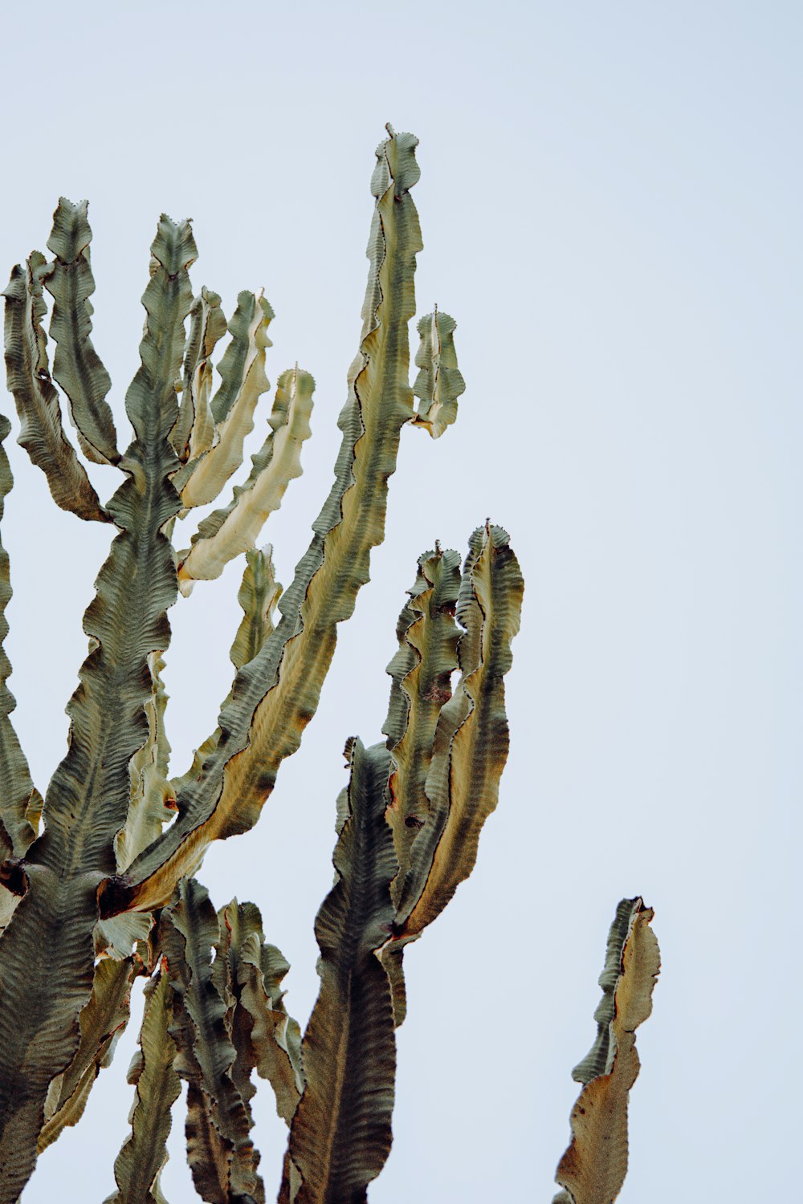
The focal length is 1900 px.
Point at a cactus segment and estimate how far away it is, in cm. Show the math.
Pixel: (318, 573)
Opposite edges: (156, 905), (414, 140)
Apparent size = sqrt((414 - 156)^2 + (905 - 140)^2) = 807 px
Real size: about 95.0 cm
Distance = focal length * real size / apparent size = 1900 * 95.0 / 807 = 223.7 cm
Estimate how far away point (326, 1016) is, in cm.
199.8
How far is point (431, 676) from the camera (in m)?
2.342
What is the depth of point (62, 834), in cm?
209.3
